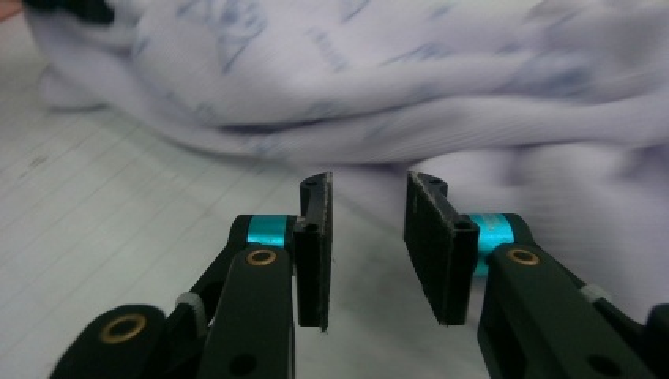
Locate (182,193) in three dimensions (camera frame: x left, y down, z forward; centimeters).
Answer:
(7.9, 0.2, 17.9)

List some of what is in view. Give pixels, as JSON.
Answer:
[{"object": "towel", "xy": [395, 87]}]

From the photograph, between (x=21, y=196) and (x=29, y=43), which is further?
(x=29, y=43)

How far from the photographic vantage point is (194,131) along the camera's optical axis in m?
0.188

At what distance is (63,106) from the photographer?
0.223 m

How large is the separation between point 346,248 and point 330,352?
0.146ft

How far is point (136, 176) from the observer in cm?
18.7

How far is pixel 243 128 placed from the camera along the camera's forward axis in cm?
18.1

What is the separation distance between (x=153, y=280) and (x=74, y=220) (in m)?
0.060

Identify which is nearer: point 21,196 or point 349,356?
point 349,356

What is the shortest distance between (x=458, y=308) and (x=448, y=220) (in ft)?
0.064

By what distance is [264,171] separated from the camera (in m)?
0.185

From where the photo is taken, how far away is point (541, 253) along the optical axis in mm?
71

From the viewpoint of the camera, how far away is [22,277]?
0.155m

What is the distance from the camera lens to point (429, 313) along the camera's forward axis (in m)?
0.140

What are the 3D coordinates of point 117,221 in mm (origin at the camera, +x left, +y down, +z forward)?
(108, 16, 170)

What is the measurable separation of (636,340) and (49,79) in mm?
299

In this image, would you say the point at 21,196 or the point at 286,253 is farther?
the point at 21,196
